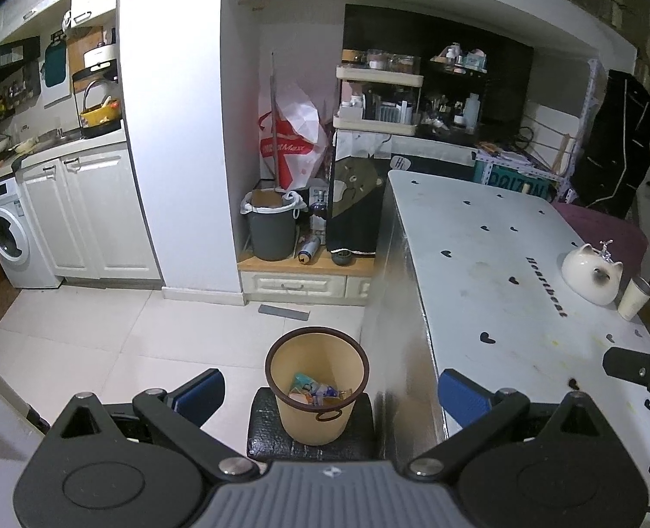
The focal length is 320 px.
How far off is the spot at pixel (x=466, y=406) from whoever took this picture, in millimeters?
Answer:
105 millimeters
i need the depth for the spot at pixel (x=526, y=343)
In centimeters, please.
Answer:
48.5 centimeters
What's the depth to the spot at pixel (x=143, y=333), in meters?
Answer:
1.358 meters
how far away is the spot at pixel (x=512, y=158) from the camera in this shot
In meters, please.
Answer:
1.158 meters
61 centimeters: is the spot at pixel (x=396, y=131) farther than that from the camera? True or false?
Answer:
true
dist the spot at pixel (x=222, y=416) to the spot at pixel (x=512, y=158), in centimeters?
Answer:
156.8 centimeters
